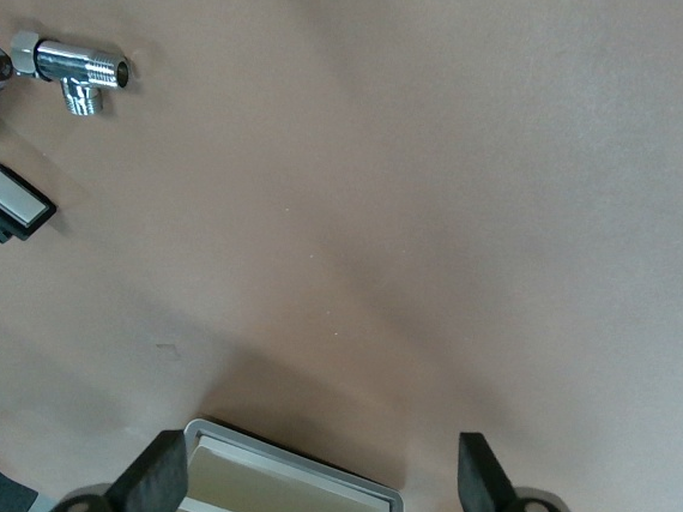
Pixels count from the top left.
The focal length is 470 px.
**Question:** Distance from the jaw tips to the metal fitting located at (x=82, y=70) along the approach axis, in centimeters?
**Answer:** about 11.3 centimeters

**Question:** To point the jaws dead-on at the metal fitting located at (x=82, y=70), how much should they move horizontally and vertically in the gripper's frame, in centimeters?
**Answer:** 14.3 centimeters left, then 17.4 centimeters up

